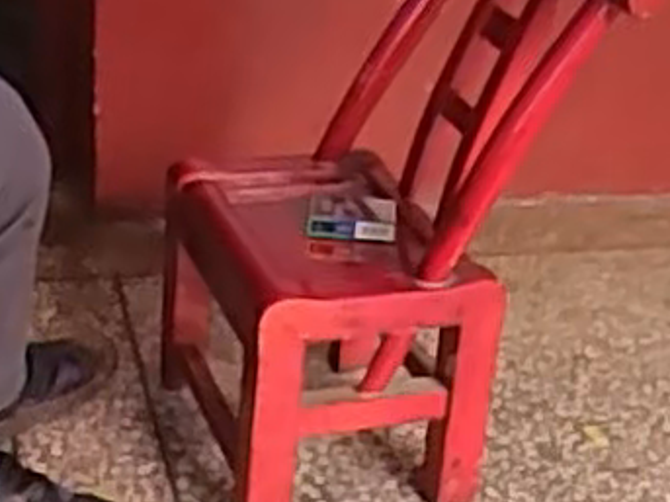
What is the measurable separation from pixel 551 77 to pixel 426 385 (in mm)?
316

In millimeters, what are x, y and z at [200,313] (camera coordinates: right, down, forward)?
(-141, 65, 1487)

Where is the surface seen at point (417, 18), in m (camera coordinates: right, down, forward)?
(0.085, -0.241, 1.440)

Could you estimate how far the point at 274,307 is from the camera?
122.1 cm

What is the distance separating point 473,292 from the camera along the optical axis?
1265mm

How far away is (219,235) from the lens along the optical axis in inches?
55.70

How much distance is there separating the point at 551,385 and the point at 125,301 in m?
0.523

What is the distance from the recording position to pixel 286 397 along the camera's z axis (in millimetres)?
1287

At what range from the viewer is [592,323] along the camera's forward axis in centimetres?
172.8

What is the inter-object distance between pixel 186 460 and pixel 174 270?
205 millimetres

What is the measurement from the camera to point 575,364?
1.639m

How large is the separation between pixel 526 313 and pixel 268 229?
450mm

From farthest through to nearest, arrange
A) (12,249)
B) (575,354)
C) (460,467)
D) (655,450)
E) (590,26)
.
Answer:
(575,354), (655,450), (460,467), (590,26), (12,249)

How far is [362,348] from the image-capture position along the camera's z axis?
161.0 cm

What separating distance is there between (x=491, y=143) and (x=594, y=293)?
0.607 meters

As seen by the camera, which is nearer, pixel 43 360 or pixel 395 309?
pixel 395 309

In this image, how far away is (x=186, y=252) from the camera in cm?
147.1

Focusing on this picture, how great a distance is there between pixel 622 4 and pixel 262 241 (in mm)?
448

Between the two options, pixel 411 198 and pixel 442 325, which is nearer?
pixel 442 325

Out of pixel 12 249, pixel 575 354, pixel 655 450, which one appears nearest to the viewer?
pixel 12 249

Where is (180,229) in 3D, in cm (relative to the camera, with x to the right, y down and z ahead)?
(-16.2, -2.3, 149.2)

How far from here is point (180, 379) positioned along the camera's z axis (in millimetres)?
1526
